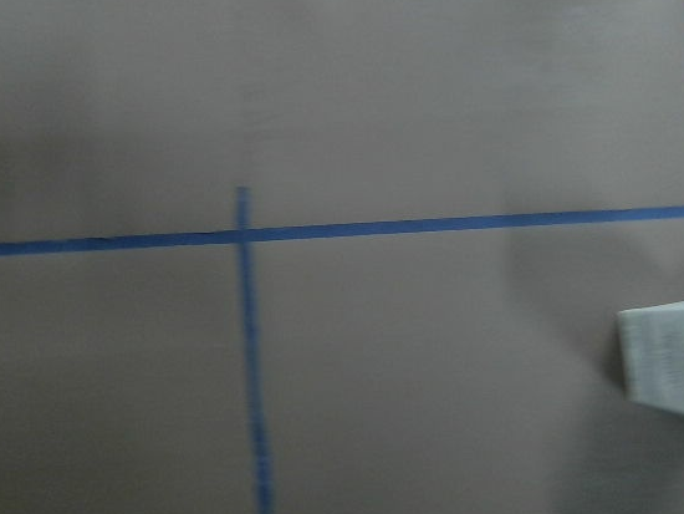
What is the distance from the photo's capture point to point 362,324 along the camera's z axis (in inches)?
17.63

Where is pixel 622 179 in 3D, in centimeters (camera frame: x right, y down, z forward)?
(24.0, -6.6, 48.5)

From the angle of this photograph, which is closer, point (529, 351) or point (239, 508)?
point (239, 508)

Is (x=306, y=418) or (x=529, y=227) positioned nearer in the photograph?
(x=306, y=418)

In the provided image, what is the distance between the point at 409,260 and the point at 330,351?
94 mm

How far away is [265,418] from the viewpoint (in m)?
0.432

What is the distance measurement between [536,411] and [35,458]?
1.212 feet

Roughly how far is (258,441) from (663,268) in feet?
1.179

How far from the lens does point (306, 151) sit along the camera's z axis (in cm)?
45.7

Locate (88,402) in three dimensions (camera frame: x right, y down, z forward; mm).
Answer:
(-180, 104, 421)

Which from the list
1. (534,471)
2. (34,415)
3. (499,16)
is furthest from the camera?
(499,16)

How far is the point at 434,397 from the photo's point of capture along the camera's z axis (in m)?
0.447

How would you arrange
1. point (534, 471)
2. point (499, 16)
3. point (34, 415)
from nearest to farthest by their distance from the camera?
point (34, 415) < point (534, 471) < point (499, 16)

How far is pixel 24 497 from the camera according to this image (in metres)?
0.410

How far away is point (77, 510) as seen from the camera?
1.352 ft

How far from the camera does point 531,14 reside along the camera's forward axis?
49.0cm

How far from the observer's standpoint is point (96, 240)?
17.06 inches

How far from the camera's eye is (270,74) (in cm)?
46.1

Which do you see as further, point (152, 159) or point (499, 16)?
point (499, 16)

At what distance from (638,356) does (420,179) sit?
8.64 inches

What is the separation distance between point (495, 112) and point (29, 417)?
424 millimetres

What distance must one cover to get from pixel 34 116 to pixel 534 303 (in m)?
0.412

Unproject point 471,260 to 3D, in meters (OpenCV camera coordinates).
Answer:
(0.105, 0.003, 0.462)
